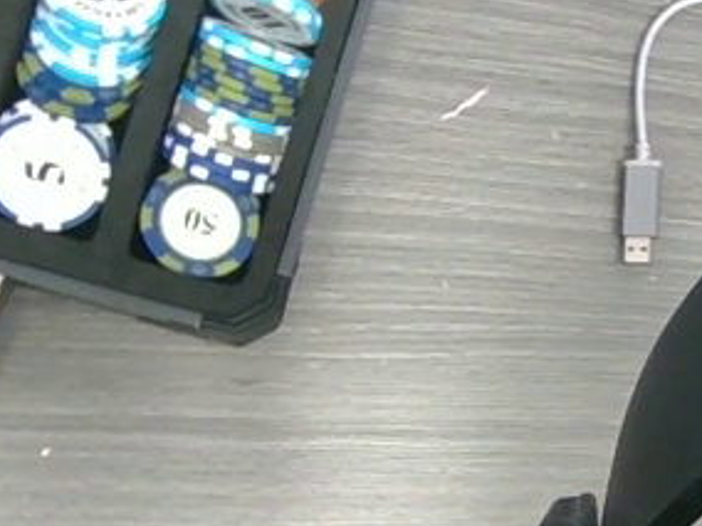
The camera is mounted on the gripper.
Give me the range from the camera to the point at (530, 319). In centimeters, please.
roughly 47.1 cm
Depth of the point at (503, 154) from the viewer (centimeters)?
roughly 48.1 cm
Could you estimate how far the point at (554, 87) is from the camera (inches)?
roughly 19.2 in
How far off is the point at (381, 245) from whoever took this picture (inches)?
roughly 18.5 in
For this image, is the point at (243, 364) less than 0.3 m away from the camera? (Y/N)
N
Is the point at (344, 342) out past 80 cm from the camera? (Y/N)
N
